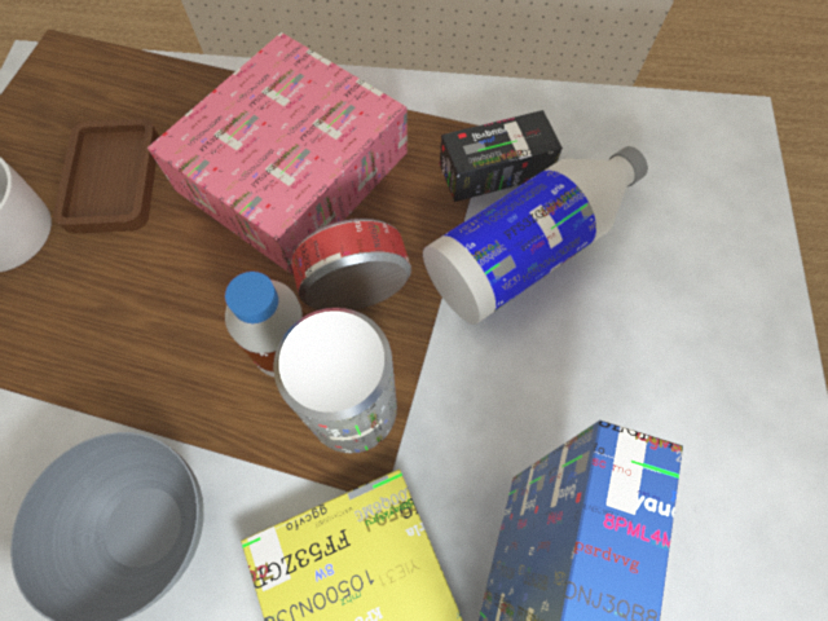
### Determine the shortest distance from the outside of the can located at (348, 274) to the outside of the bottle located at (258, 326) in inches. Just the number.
0.2

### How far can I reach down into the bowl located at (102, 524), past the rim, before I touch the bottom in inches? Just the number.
2.0

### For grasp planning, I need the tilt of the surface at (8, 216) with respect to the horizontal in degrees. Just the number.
89

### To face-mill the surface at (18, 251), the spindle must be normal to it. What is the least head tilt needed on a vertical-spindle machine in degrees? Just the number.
85

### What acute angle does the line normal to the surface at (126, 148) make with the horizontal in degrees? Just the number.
90

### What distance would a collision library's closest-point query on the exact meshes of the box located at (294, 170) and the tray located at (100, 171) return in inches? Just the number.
0.8

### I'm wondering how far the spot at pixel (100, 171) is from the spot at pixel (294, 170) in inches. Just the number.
7.7

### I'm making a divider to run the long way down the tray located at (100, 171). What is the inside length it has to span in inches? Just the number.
3.7

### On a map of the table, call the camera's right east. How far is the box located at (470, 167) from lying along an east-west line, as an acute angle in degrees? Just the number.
17

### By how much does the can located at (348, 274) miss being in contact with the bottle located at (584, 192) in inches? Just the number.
0.5

